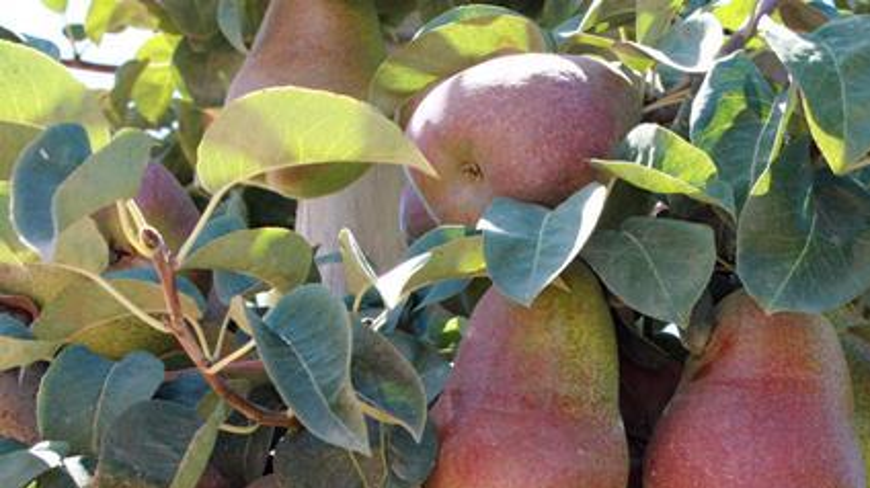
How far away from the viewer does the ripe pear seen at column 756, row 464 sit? 79cm
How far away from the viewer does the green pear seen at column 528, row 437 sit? 79cm
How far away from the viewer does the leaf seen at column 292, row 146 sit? 76cm
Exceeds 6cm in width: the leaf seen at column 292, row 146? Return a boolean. false
